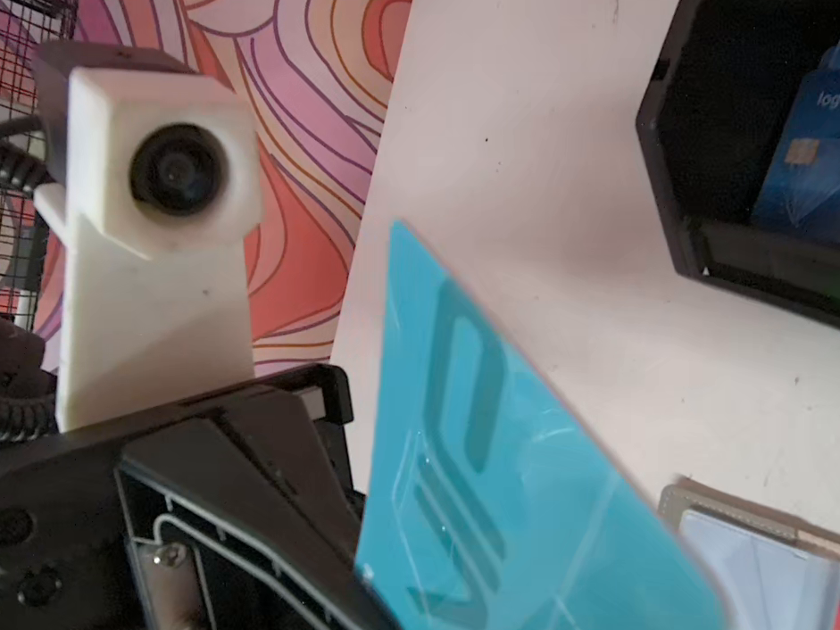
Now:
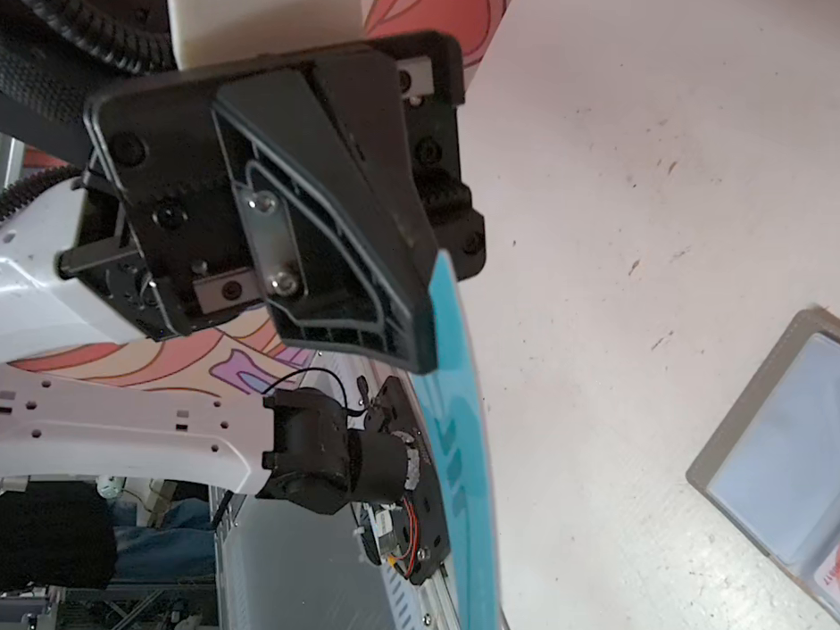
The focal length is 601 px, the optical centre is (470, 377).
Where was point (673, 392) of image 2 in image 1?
hidden
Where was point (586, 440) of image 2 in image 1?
out of view
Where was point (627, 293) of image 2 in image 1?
hidden
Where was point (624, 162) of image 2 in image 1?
hidden
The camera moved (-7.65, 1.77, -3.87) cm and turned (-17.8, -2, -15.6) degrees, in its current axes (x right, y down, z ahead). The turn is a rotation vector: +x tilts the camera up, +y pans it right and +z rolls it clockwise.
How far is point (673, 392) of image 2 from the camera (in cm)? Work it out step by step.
Same point in image 1: hidden, so can't triangulate
Estimated depth ≈ 36.2 cm
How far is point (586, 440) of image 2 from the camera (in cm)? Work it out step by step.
Same point in image 1: out of view, so can't triangulate
Estimated depth ≈ 41.0 cm
